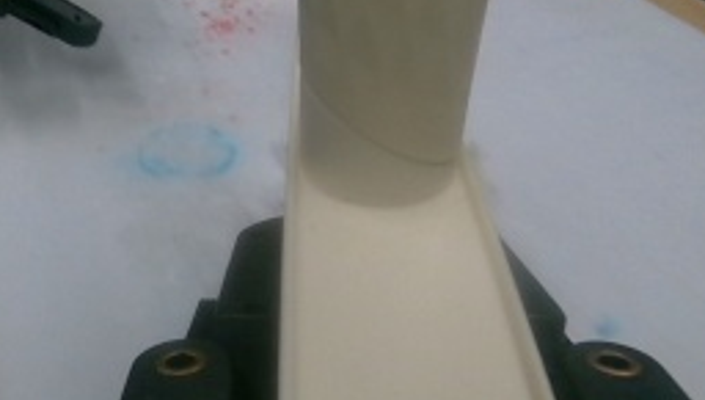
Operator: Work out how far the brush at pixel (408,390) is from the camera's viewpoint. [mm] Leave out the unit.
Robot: 70
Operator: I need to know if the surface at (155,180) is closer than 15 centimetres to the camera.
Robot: No.
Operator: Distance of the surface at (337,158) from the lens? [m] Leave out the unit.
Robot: 0.095
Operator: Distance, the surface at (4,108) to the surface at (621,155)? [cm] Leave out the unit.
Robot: 33.3
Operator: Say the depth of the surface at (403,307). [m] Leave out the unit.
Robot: 0.080
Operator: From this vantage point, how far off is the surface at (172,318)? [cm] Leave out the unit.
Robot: 22.6
